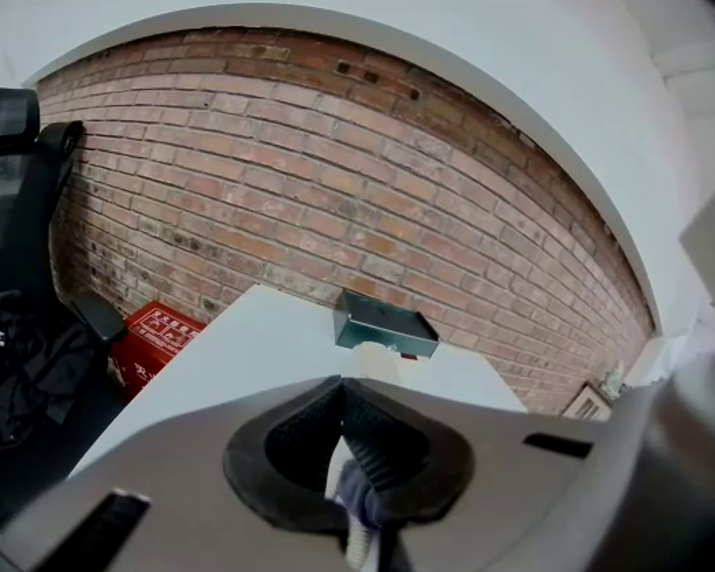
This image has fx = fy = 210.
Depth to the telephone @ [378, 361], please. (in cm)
It's 31.3 cm away.
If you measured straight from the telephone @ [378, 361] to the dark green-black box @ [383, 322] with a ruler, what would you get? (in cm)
Just about 16.5 cm.
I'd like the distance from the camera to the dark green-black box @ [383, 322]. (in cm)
Its depth is about 47.3 cm.
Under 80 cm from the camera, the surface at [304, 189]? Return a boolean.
True
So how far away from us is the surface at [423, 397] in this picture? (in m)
About 0.088 m.
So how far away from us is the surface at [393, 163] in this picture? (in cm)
The surface at [393, 163] sits about 46.5 cm away.
